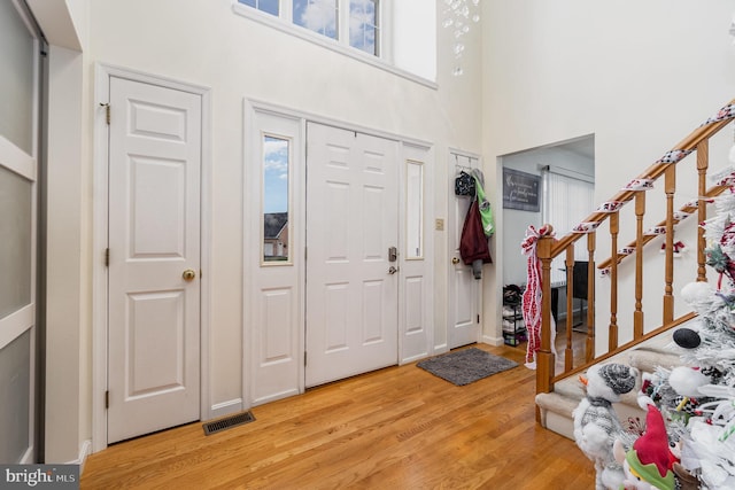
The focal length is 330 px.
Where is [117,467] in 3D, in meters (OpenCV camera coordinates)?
(-1.27, 1.14, 1.66)

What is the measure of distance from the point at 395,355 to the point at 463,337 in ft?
3.08

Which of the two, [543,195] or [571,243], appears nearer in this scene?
[571,243]

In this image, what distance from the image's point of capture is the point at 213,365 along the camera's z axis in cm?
213

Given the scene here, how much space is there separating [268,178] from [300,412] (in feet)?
5.42

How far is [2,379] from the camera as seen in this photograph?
4.05 ft

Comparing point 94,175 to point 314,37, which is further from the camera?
point 314,37

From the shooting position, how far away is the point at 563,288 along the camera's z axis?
15.2ft

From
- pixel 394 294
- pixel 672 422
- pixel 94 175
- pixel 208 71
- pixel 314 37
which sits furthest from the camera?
pixel 394 294

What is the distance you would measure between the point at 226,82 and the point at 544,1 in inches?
121

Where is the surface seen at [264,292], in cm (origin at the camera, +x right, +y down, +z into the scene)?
(-74, 34, 234)

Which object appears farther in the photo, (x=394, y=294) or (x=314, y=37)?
(x=394, y=294)

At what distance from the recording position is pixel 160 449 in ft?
5.91

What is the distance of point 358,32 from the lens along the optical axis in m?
3.13

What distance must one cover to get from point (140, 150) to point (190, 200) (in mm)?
371

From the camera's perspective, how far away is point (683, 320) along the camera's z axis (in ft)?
5.41

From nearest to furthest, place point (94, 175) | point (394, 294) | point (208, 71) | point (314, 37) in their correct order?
point (94, 175), point (208, 71), point (314, 37), point (394, 294)

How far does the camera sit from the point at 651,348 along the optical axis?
1834mm

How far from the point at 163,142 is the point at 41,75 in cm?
56

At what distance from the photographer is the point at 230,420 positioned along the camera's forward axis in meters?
2.09

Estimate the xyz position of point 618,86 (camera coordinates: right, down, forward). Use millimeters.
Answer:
(2048, -1293, 2660)

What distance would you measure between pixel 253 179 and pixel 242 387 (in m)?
1.43

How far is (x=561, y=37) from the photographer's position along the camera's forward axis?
3027 millimetres
